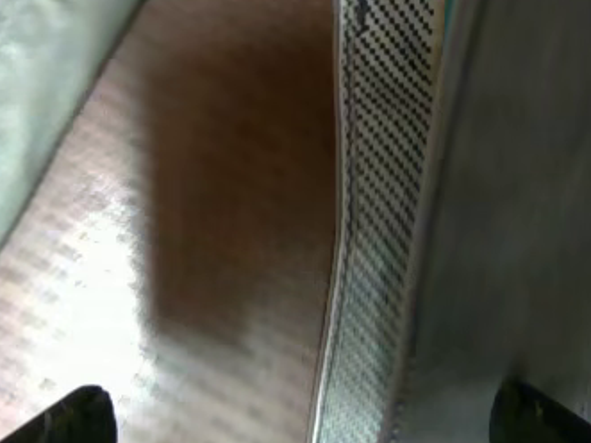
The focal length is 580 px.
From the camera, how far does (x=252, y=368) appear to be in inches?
5.03

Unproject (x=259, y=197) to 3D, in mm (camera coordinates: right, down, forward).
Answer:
(-7, -5, 117)

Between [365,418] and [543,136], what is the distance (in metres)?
0.071

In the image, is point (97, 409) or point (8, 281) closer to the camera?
point (97, 409)

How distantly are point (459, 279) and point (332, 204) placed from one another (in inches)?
1.14

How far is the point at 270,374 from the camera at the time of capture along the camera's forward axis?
0.128 metres

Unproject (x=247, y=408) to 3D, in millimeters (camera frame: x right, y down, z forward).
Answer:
(-11, 42, 130)

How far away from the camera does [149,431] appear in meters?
0.132

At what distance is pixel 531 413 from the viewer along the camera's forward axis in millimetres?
82

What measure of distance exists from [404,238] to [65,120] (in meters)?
0.070

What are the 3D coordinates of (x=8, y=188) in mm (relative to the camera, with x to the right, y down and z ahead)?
(-54, -6, 110)

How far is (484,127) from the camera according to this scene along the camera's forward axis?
0.348 ft

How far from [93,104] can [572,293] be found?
0.102 metres

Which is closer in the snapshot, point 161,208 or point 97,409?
point 97,409

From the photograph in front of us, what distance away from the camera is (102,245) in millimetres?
119

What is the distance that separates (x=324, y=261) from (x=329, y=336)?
1.7cm

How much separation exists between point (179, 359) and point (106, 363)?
0.016 meters

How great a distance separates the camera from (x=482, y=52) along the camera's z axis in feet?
0.336

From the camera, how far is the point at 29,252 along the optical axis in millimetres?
119

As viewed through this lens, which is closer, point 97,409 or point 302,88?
point 97,409

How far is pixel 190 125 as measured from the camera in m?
0.113
